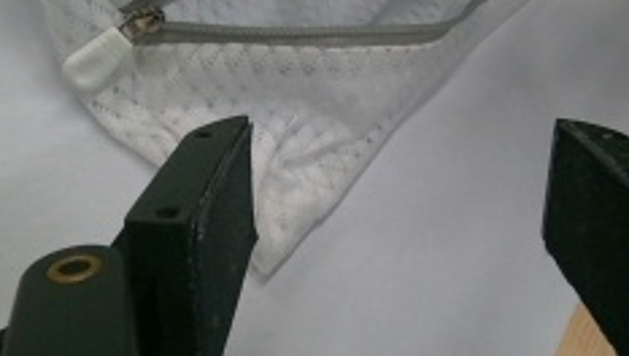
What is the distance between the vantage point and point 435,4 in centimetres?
23.3

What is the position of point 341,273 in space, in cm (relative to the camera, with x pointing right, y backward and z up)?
(0.8, -17.1, -2.8)

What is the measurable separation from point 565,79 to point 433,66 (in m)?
0.07

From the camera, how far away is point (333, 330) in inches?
6.42

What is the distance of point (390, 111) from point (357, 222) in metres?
0.04

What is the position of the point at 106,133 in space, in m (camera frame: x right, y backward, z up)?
(-0.058, -0.166, 0.013)

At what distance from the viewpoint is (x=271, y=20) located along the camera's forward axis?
203 millimetres

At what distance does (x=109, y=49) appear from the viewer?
0.536 feet

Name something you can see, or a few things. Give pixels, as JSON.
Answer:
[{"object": "grey zipper", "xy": [311, 33]}]

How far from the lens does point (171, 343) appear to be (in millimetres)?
76

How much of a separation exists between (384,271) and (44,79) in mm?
112

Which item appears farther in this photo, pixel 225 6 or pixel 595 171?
pixel 225 6

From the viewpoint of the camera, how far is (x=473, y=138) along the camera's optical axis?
0.21 metres

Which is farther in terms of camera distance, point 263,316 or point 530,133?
point 530,133

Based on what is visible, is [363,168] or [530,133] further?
[530,133]

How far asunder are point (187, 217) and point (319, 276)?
10.0 cm

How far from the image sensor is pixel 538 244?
20.0 centimetres

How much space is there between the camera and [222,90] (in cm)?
17.6
